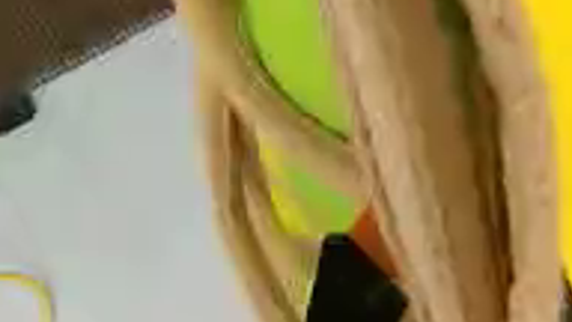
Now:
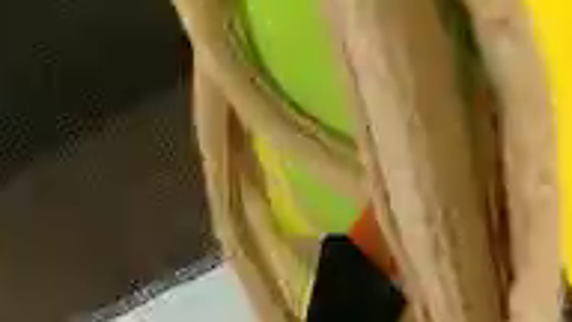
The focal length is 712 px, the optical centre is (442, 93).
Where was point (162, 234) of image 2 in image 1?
[56, 13]
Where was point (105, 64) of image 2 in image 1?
out of view
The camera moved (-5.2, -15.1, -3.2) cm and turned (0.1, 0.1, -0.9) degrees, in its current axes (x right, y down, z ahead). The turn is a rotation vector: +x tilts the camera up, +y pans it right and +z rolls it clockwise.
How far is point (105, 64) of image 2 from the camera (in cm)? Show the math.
Match in image 1: out of view, so can't triangulate
Depth: about 44.9 cm
